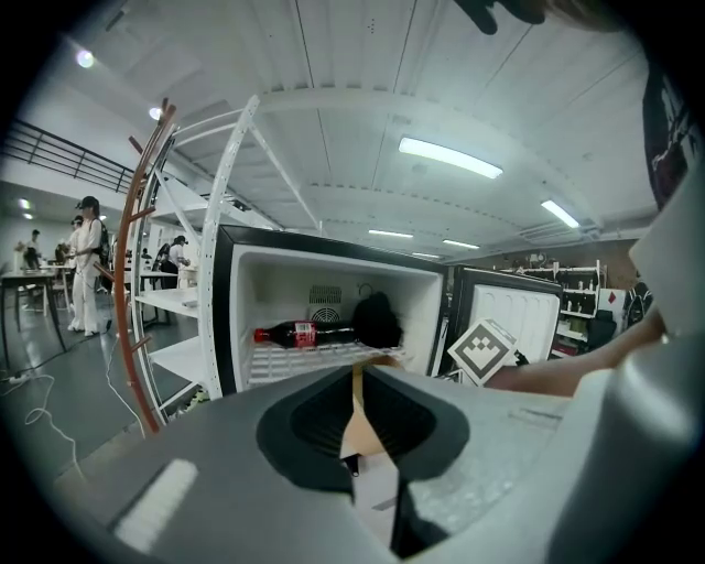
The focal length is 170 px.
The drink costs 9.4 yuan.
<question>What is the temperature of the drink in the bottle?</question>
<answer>Can't tell from the photo.</answer>
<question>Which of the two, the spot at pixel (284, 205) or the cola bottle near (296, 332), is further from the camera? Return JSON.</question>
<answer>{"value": "spot at pixel (284, 205)"}</answer>
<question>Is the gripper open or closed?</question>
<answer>The gripper looks closed or nearly closed.</answer>
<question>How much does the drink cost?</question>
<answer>9.4 yuan</answer>
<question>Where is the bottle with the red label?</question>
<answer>It is lying on the white rack inside the open fridge-like box, next to a black object.</answer>
